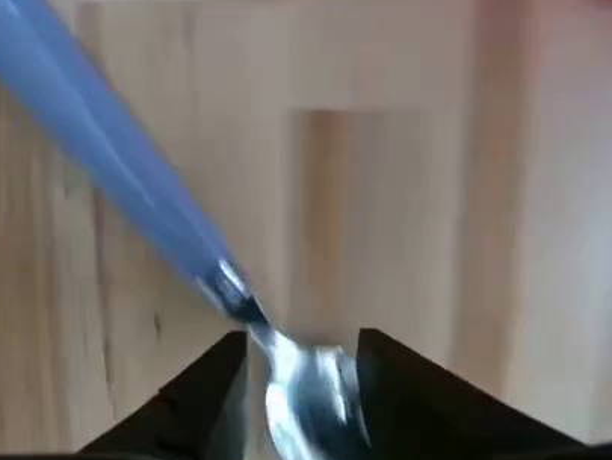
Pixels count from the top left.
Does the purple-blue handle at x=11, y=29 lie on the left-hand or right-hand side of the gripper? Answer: left
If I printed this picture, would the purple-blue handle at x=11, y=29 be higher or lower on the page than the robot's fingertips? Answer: higher
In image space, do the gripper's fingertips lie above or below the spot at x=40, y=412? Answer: above
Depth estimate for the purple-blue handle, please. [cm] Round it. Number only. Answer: 11
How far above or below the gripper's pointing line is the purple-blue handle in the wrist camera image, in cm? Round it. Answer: up: 7
